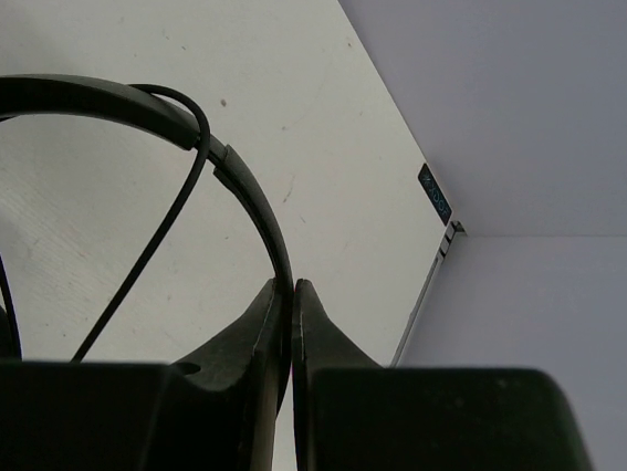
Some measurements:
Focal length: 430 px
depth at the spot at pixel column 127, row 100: 9.8 centimetres
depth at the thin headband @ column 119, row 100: 9.7 centimetres
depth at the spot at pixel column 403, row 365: 63.2 centimetres
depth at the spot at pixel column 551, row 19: 42.8 centimetres
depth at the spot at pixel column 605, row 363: 50.2 centimetres
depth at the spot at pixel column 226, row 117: 40.0 centimetres
